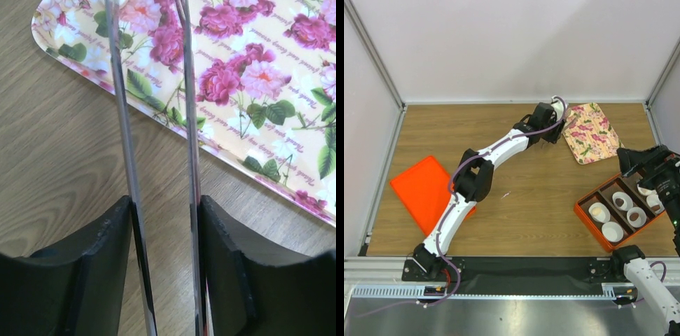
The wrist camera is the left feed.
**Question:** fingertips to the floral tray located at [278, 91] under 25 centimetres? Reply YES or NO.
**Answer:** YES

